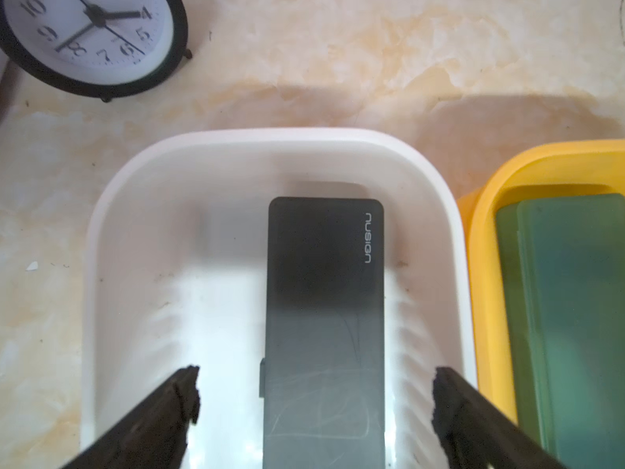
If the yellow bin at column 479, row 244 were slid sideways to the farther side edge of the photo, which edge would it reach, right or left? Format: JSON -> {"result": "left"}
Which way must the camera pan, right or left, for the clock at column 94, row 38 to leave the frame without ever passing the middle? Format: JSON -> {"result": "right"}
